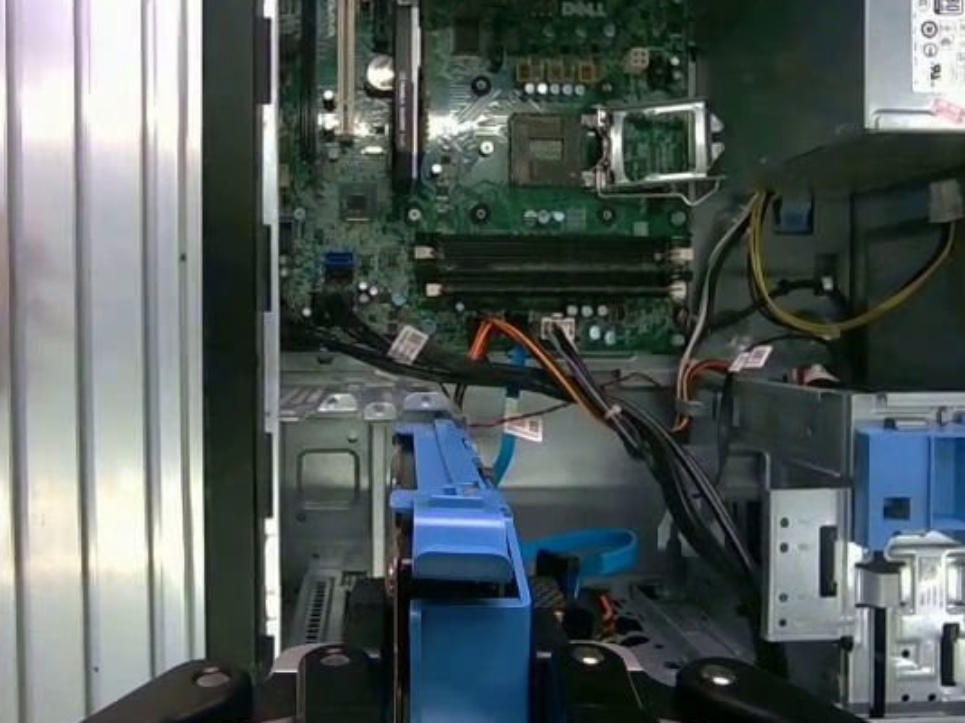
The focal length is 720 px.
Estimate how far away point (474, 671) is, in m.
0.123
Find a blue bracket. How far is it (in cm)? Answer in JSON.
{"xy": [468, 628], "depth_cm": 12.4}
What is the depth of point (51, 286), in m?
0.428
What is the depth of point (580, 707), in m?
0.096
